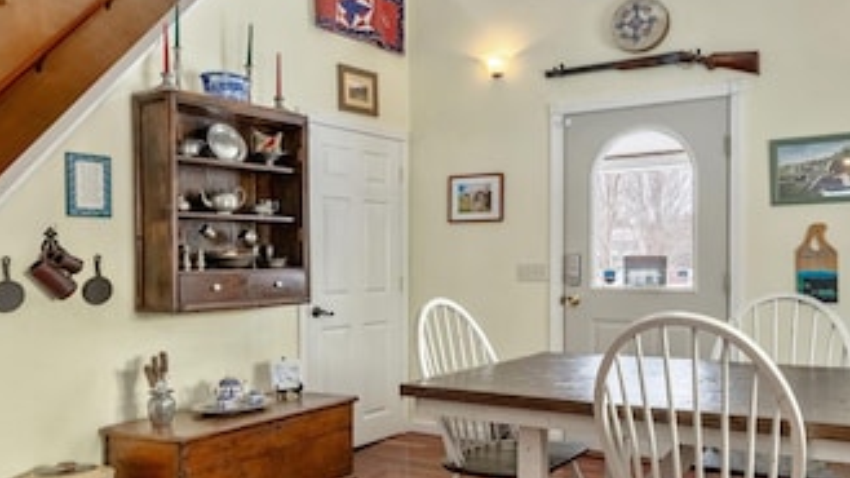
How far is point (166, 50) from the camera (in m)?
3.654
